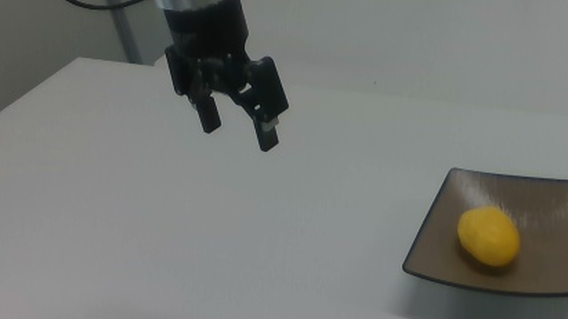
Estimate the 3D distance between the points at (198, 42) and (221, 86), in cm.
5.8
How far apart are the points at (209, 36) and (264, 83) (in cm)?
7.0
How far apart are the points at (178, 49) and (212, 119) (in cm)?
12.3
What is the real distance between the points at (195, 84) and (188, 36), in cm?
8.4
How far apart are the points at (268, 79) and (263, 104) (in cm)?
2.5
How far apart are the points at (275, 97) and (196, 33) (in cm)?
10.1
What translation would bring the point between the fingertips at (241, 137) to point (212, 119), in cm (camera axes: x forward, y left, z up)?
2.1, 3.5, 2.0
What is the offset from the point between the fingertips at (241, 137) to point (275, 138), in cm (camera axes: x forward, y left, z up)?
-3.8, -4.1, -0.1
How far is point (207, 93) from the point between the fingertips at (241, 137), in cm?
6.2
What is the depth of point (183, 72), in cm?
90.5
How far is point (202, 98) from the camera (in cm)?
91.4
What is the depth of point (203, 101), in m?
0.916
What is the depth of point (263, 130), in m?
0.861
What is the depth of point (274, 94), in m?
0.841
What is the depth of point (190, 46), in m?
0.814
